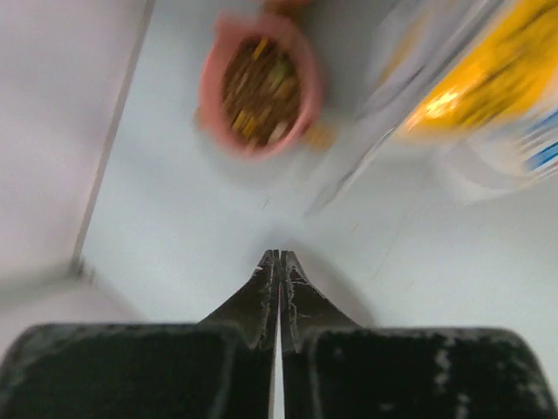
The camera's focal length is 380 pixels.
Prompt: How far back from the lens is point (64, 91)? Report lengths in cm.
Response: Around 47.7 centimetres.

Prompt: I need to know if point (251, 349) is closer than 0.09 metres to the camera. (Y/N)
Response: Y.

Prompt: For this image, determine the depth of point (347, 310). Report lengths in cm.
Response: Around 39.3 centimetres.

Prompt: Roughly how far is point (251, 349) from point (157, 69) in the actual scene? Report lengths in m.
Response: Around 0.511 metres.

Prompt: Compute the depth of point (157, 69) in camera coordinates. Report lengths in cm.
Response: Around 48.7 centimetres.

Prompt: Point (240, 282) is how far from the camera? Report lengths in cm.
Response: Around 46.1 centimetres.

